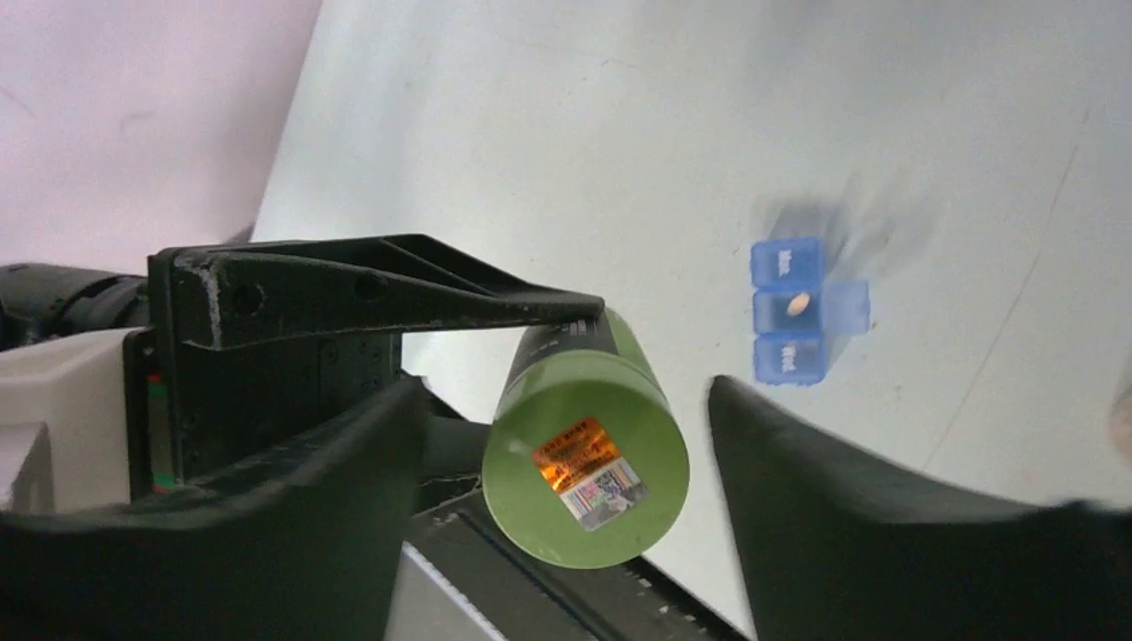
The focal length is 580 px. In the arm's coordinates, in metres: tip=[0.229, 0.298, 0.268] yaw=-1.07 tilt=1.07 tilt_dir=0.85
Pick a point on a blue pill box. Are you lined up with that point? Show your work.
Blue pill box: pixel (801, 310)
Where the gripper would land if it went straight down: (568, 388)
Error right in the image ≈ 0.016 m
Error up in the image ≈ 0.040 m
Image right, in the arm's axes = (cos(yaw), sin(yaw)) = (cos(-1.07), sin(-1.07)) = (0.480, -0.877)
Image up, in the arm's axes = (-sin(yaw), cos(yaw)) = (0.877, 0.480)
Move = error right × image right + error up × image up = 0.016 × (0.480, -0.877) + 0.040 × (0.877, 0.480) = (0.043, 0.005) m
New position = tip + move = (0.229, 0.298) + (0.043, 0.005) = (0.272, 0.303) m
Distance to move = √(0.043² + 0.005²) = 0.043 m
Lined up (within 0.02 m)? 0.043 ≥ 0.02, so no
